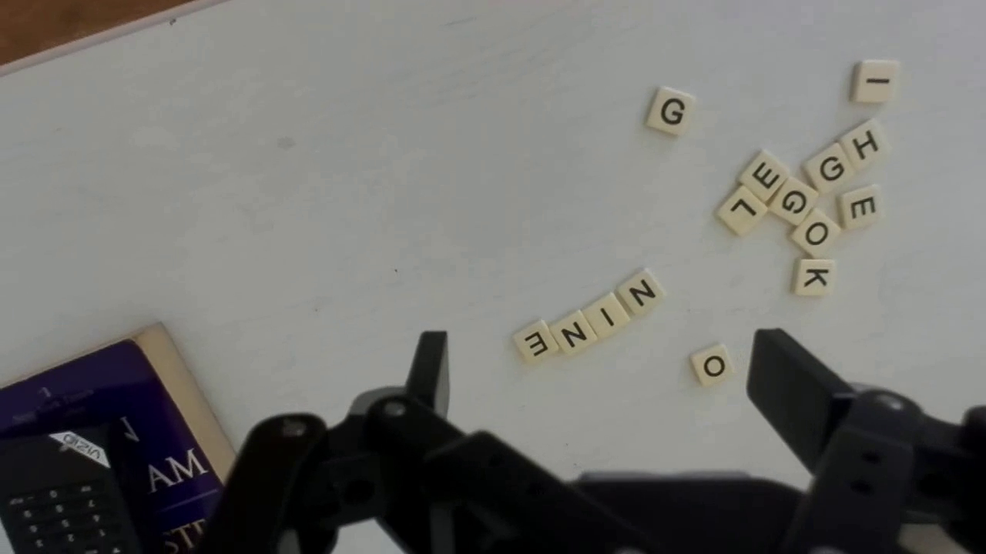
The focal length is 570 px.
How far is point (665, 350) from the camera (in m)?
0.295
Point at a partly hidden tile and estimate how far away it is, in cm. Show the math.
Pixel: (816, 233)
Opposite edges: (803, 248), (829, 218)
Span in pixels = sqrt((829 - 803)**2 + (248 - 218)**2) = 40 px
Actual span ~ 1.9 cm
Distance from the camera = focal length * actual span / span in pixels = 570 * 1.9 / 40 = 27.1 cm
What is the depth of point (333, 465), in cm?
10.9
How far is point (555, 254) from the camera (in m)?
0.282
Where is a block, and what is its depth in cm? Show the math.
Pixel: (669, 118)
Opposite edges: (664, 132), (678, 91)
Span in pixels = sqrt((678 - 664)**2 + (132 - 91)**2) = 43 px
Actual span ~ 1.9 cm
Distance from the camera = focal length * actual span / span in pixels = 570 * 1.9 / 43 = 25.2 cm
